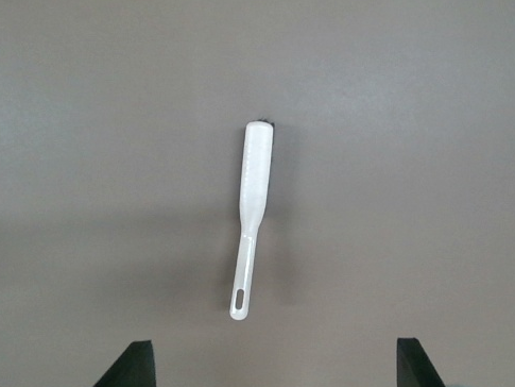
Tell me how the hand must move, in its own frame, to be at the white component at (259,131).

left: 4.6 cm; up: 10.2 cm; forward: 42.3 cm

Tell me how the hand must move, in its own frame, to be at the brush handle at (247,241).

left: 6.4 cm; down: 5.4 cm; forward: 42.1 cm

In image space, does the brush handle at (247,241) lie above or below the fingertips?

above

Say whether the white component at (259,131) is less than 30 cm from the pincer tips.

nope

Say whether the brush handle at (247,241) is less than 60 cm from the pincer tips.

yep

